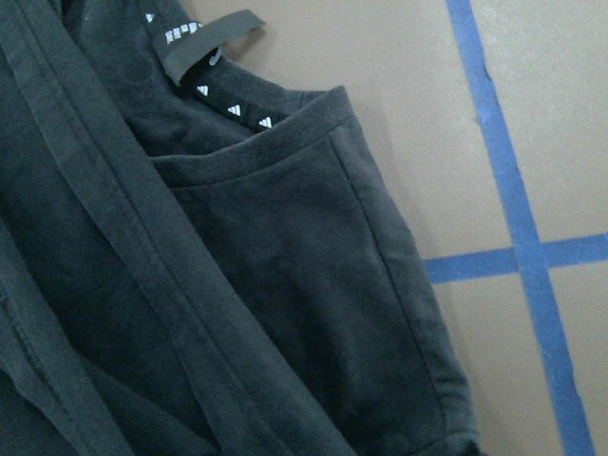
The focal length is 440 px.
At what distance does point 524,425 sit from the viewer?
151 mm

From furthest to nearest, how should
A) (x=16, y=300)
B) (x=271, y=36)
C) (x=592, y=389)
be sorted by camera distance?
(x=271, y=36)
(x=16, y=300)
(x=592, y=389)

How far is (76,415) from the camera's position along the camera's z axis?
0.526 ft

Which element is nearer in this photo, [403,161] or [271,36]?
[403,161]

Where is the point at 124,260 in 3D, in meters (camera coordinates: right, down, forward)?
(-0.075, 0.014, 0.184)

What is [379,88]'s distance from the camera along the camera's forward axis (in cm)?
19.5

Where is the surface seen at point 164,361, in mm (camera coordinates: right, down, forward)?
(-55, 53, 172)

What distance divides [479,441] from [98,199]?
0.579ft

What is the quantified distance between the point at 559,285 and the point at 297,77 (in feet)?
0.460

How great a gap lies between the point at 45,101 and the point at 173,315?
0.131 m

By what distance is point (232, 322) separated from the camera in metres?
0.163

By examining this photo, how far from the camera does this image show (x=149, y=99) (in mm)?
213

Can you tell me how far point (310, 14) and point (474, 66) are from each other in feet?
0.269

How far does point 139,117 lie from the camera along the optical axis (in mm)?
211

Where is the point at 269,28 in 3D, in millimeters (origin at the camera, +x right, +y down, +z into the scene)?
(-18, -98, 216)

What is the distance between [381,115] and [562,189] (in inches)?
3.06

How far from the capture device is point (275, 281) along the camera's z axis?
0.578 ft

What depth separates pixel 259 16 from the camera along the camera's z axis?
0.719 feet

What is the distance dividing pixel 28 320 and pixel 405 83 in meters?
0.183

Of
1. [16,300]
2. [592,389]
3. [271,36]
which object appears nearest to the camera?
[592,389]

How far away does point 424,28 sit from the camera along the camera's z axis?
0.653 feet

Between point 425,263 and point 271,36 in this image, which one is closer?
point 425,263

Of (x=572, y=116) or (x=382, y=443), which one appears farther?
(x=572, y=116)
